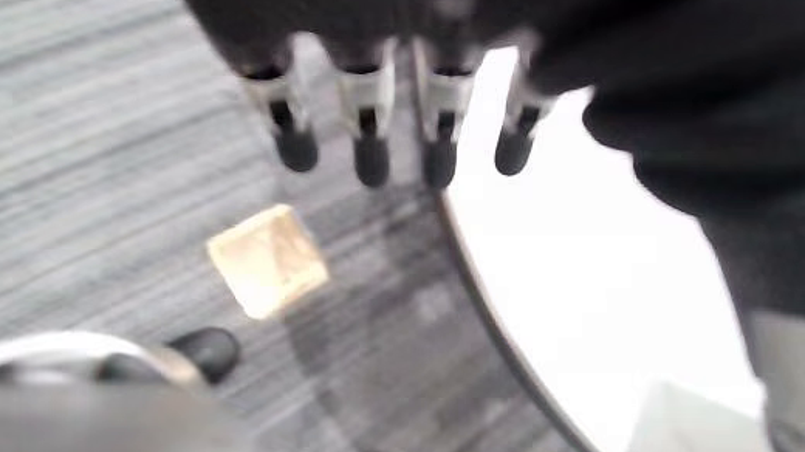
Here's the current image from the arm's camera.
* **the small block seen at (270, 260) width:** 11.9 centimetres
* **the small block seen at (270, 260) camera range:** 57.9 centimetres
